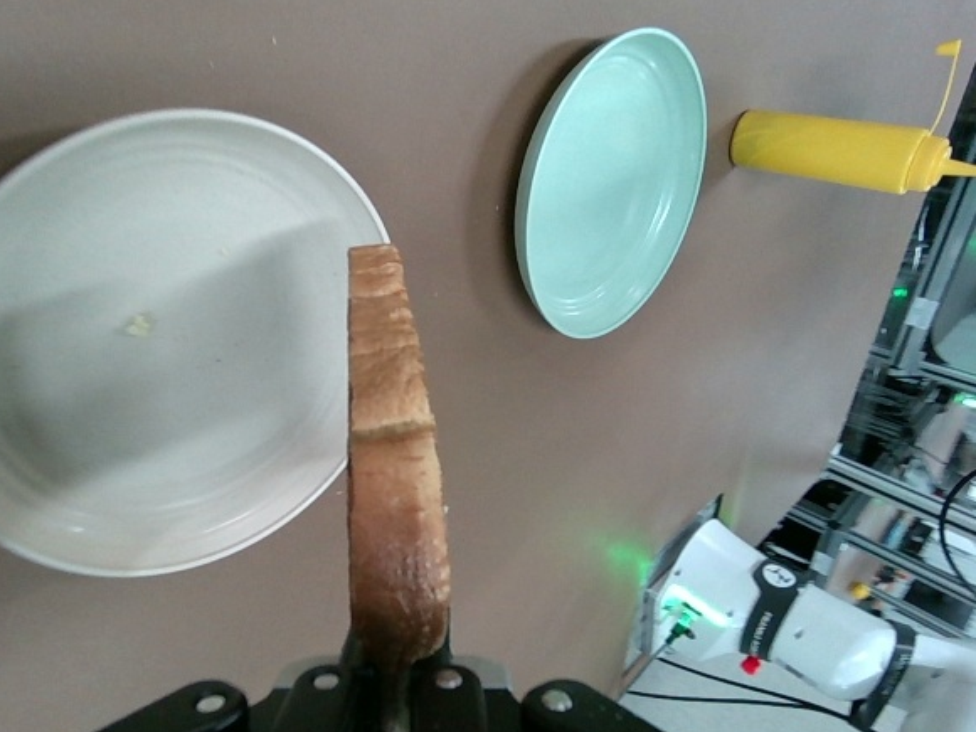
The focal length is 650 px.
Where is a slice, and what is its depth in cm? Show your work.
Pixel: (396, 478)
Edge pixels: (350, 460), (435, 457)
Size in pixels = √((435 - 350)² + (460 - 457)²) = 85 px
Real size ≈ 1.6 cm
Distance = focal length · real size / size in pixels = 650 · 1.6 / 85 = 12.2 cm
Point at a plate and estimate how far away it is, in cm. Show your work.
Pixel: (103, 344)
Edge pixels: (92, 575), (183, 109)
Size in pixels = √((183 - 92)² + (575 - 109)²) = 475 px
Real size ≈ 19.2 cm
Distance = focal length · real size / size in pixels = 650 · 19.2 / 475 = 26.3 cm
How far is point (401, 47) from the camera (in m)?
0.31
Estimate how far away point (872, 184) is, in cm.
49.4
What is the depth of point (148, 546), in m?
0.29
